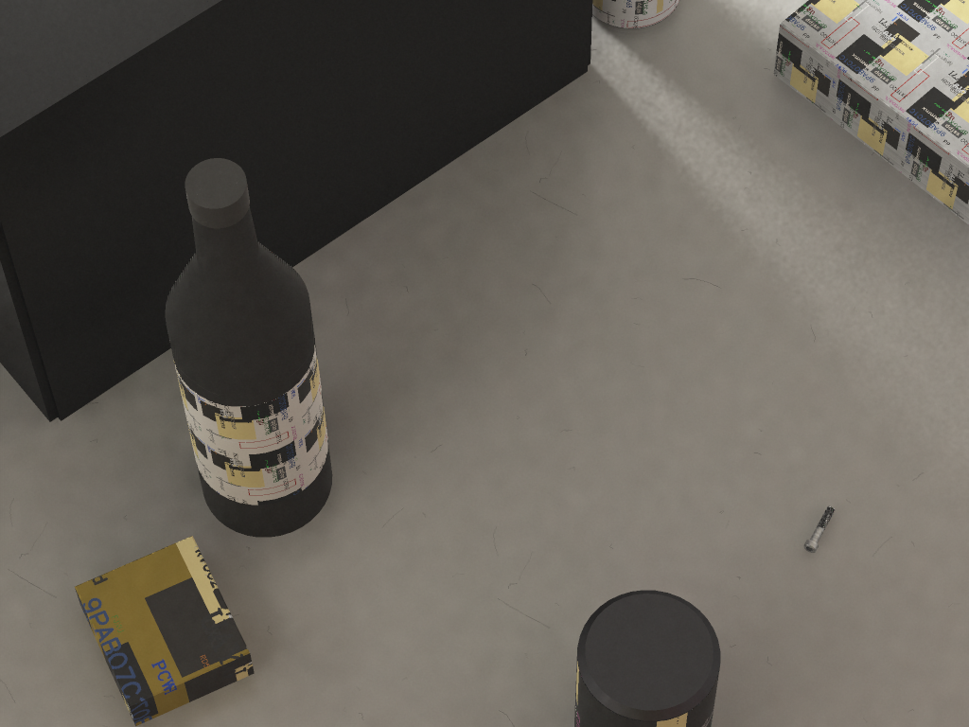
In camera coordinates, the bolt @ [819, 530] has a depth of 1.53 meters.
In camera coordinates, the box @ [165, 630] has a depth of 1.47 meters.
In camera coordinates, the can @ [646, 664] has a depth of 1.37 meters.
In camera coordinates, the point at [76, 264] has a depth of 1.47 meters.
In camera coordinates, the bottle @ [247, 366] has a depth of 1.37 meters.
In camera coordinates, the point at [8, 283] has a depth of 1.45 meters.
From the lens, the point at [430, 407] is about 1.58 meters away.
